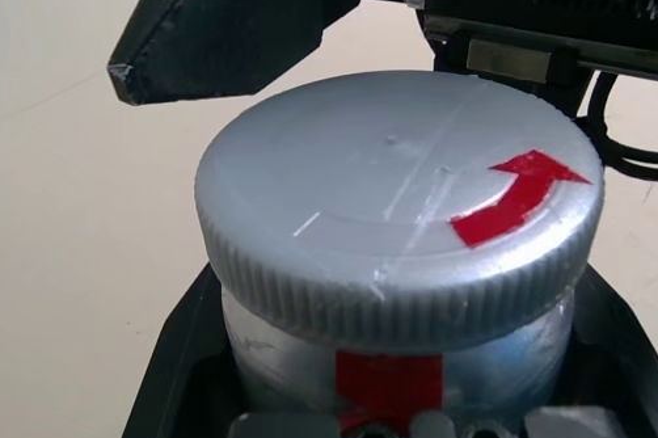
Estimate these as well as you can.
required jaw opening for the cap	0.05 m
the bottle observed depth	0.07 m
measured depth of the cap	0.07 m
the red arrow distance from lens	0.07 m
